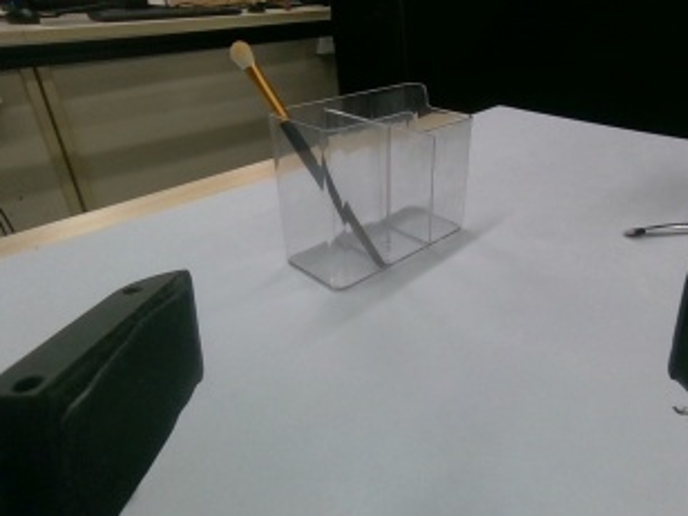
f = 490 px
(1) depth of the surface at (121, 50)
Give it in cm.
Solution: 101.5
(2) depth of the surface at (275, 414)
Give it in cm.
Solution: 21.8
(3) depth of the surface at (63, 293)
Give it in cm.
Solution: 31.3
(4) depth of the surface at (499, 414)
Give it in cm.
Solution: 20.9
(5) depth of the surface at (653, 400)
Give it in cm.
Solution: 20.9
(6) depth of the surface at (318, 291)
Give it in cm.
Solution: 30.0
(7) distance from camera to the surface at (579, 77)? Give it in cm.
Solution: 120.4
